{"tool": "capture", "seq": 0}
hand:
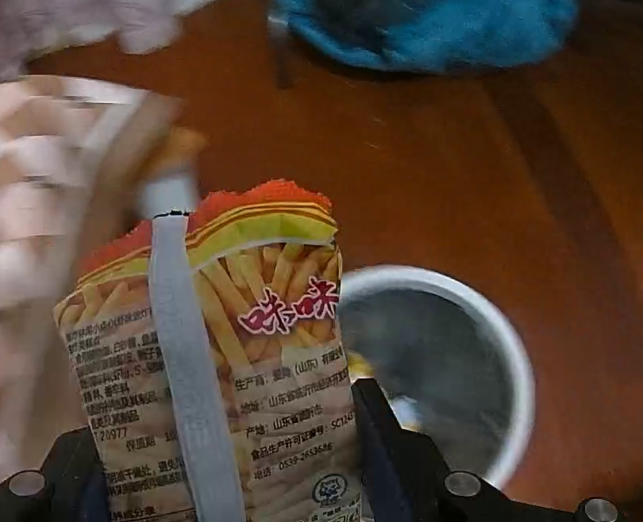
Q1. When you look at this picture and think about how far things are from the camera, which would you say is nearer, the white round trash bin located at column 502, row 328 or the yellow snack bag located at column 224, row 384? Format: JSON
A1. {"estimate": "yellow snack bag"}

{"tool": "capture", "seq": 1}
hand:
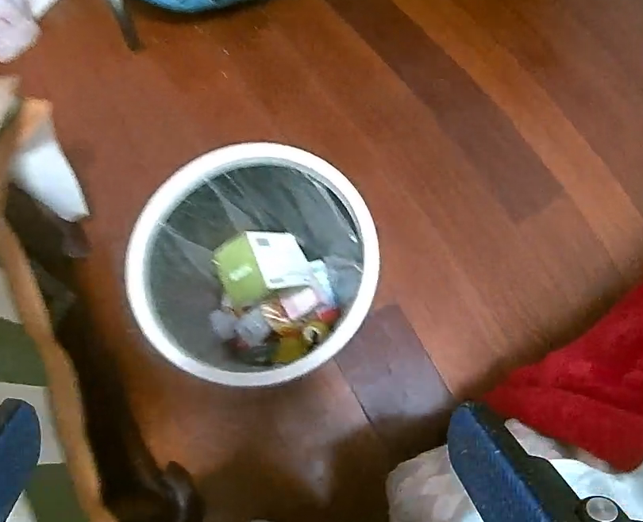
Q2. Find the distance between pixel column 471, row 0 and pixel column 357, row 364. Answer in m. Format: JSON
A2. {"estimate_m": 0.79}

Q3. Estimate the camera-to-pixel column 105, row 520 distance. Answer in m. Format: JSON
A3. {"estimate_m": 0.38}

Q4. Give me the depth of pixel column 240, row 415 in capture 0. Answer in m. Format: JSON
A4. {"estimate_m": 0.09}

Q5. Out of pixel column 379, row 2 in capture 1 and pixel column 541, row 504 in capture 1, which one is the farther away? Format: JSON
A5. {"estimate": "pixel column 379, row 2 in capture 1"}

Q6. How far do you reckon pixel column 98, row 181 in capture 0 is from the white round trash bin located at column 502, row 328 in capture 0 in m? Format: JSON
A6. {"estimate_m": 0.39}

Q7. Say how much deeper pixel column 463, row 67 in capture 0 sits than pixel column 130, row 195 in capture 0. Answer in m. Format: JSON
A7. {"estimate_m": 0.35}

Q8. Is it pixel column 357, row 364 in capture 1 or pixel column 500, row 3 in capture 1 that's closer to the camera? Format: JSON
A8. {"estimate": "pixel column 357, row 364 in capture 1"}

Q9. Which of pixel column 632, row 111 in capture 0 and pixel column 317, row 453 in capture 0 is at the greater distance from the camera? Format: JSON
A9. {"estimate": "pixel column 632, row 111 in capture 0"}

